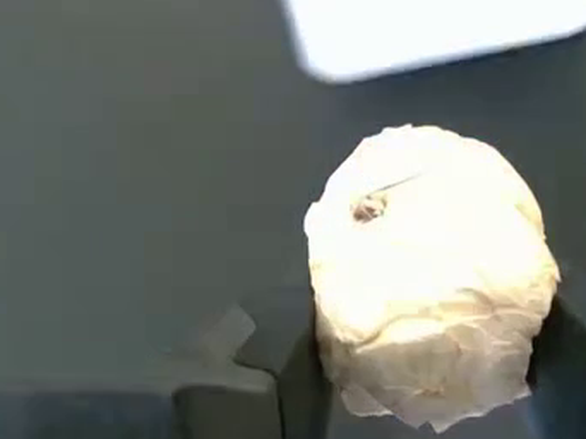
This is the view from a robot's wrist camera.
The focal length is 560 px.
Edge to edge, how wide is the small white garlic-like bulb, in mm? A rough figure will do. Format: JSON
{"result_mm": 36}
At what distance from the camera does the small white garlic-like bulb appear, in mm? A rough figure will do. Format: JSON
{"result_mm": 78}
